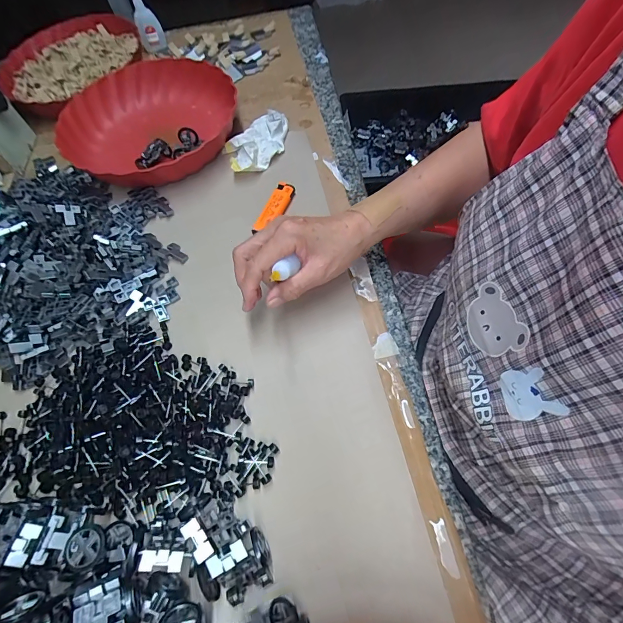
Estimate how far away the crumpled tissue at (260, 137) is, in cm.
49.4
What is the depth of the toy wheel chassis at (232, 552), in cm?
26.6
